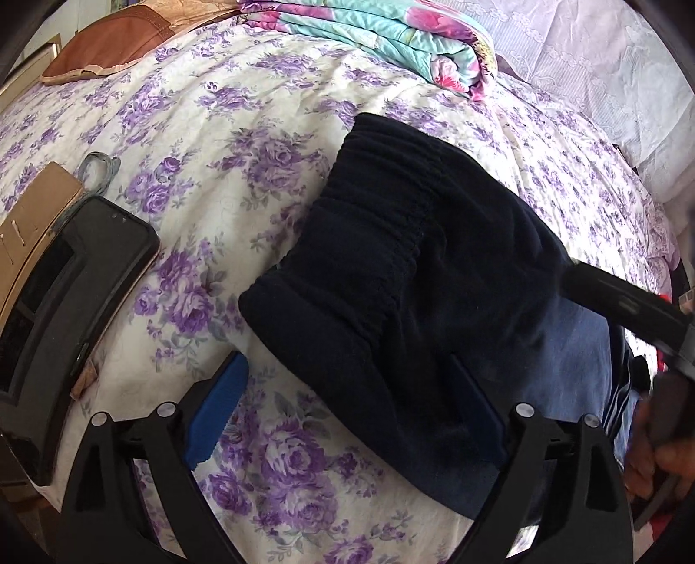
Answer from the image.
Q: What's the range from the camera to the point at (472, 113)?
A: around 258 mm
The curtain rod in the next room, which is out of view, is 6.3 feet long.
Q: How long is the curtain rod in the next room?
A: 6.3 feet
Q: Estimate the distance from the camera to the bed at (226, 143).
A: around 144 mm
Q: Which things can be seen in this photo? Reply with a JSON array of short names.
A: ["floral bedsheet", "dark folded garment", "folded quilt", "black phone-like device", "brown item at the back", "gripper jaws", "hand"]
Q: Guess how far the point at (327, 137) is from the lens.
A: around 169 mm
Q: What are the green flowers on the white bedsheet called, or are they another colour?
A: They're purple, not green.
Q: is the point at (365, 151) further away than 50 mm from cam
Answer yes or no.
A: yes
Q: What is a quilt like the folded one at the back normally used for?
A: It is used to keep a person warm in bed.
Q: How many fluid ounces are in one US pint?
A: There are 16 US fluid ounces in one US pint.
